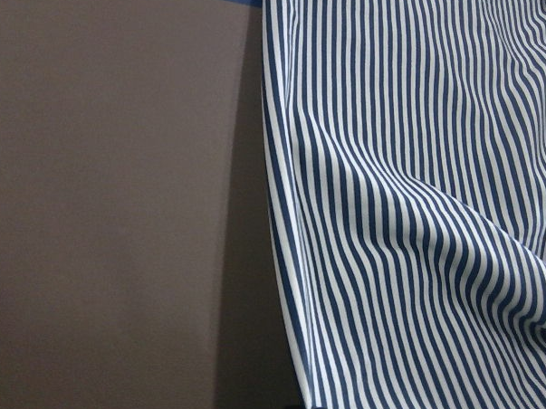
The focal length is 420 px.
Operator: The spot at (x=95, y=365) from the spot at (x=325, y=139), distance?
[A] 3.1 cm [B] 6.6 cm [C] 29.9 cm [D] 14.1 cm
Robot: [D] 14.1 cm
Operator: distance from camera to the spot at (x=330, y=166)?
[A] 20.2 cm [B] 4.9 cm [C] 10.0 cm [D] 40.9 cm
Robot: [A] 20.2 cm
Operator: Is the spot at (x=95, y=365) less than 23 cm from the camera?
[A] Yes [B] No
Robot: [A] Yes
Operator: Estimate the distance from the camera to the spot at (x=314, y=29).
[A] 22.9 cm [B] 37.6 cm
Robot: [A] 22.9 cm
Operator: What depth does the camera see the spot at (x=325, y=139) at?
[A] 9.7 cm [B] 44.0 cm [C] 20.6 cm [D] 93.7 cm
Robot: [C] 20.6 cm
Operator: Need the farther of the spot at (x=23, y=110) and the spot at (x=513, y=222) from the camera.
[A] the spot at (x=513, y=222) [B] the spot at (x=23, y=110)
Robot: [A] the spot at (x=513, y=222)
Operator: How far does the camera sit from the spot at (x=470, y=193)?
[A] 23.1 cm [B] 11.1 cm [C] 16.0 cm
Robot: [A] 23.1 cm
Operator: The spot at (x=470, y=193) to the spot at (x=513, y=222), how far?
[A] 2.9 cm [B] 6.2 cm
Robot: [A] 2.9 cm
